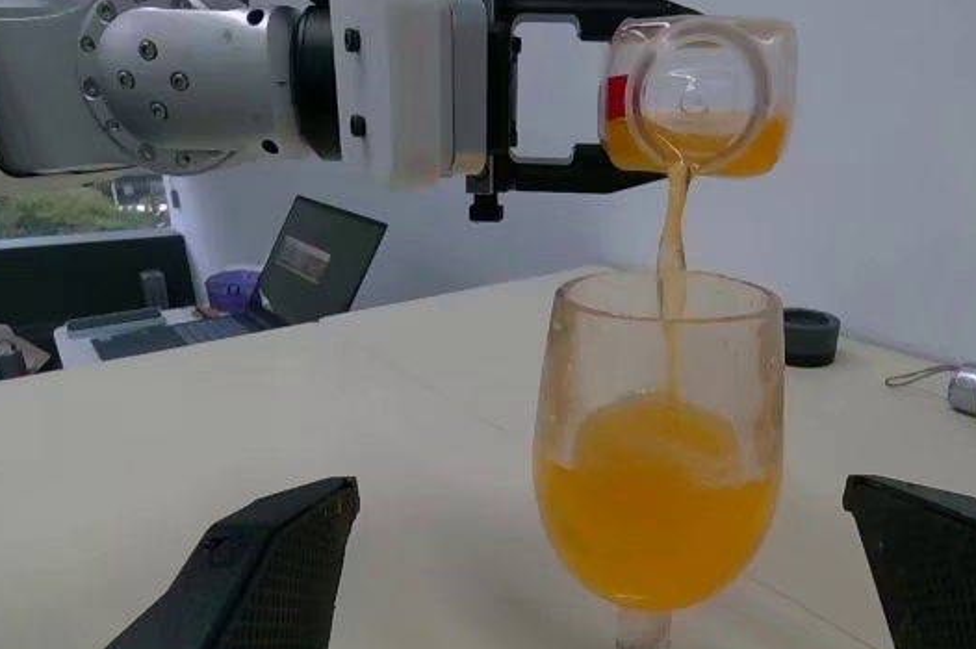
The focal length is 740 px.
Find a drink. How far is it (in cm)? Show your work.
Position in the image: (655, 518)
Opposite edges: (581, 424), (730, 580)
Span in the image = sqrt((730 - 581)^2 + (580 - 424)^2) = 216 px
Real span ≈ 5.8 cm
Distance = focal length * real span / span in the image = 740 * 5.8 / 216 = 19.9 cm
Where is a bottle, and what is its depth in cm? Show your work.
Position in the image: (696, 88)
Opposite edges: (602, 88), (793, 101)
Span in the image = sqrt((793 - 602)^2 + (101 - 88)^2) = 191 px
Real span ≈ 4.8 cm
Distance = focal length * real span / span in the image = 740 * 4.8 / 191 = 18.6 cm
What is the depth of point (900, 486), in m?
0.09
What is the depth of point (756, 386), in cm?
17.8
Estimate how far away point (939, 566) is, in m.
0.08
